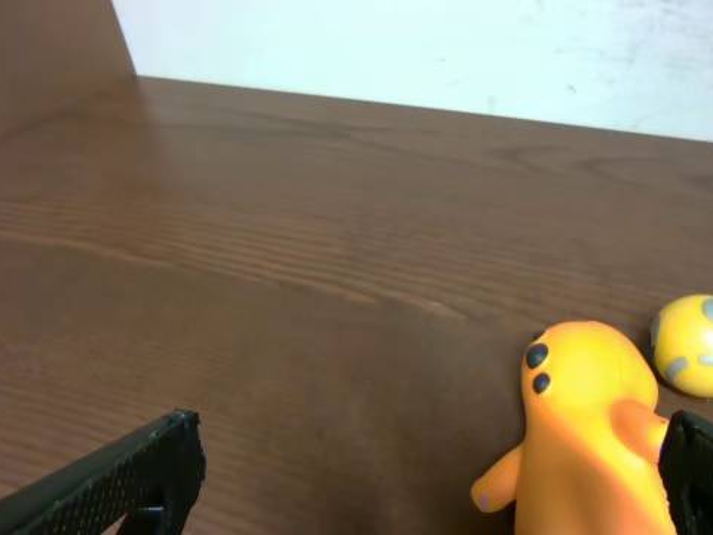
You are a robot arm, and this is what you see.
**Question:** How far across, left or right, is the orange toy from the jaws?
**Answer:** right 61 millimeters

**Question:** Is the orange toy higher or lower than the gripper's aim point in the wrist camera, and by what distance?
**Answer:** down 83 millimeters

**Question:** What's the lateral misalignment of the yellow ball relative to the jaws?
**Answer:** right 149 millimeters

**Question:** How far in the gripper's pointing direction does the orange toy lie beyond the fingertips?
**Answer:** 63 millimeters

